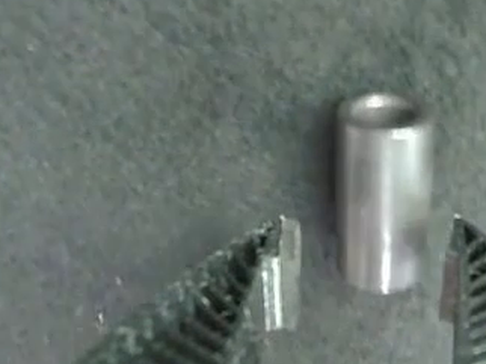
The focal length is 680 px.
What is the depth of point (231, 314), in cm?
10.7
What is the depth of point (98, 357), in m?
0.094
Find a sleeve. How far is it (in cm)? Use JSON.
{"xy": [387, 183], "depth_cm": 13.4}
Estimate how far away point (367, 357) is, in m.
0.172
